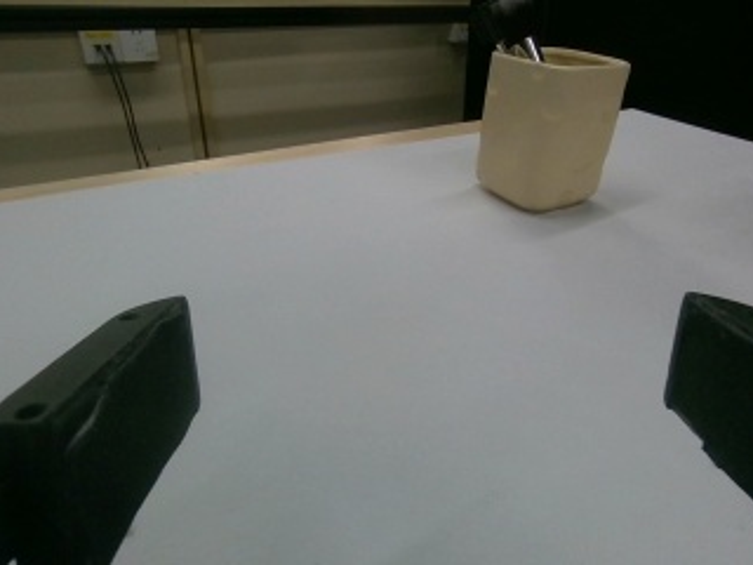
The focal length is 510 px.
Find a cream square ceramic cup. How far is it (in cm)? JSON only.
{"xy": [551, 100], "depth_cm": 35.0}
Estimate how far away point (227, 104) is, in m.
1.47
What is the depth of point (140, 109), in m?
1.35
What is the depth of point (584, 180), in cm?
39.9
